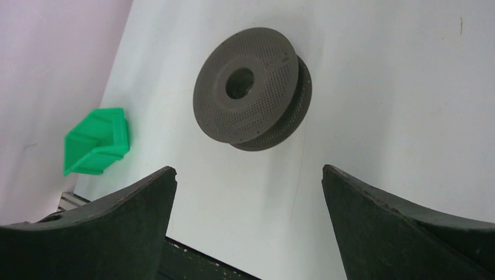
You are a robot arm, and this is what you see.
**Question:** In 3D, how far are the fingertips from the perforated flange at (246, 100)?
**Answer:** 9.9in.

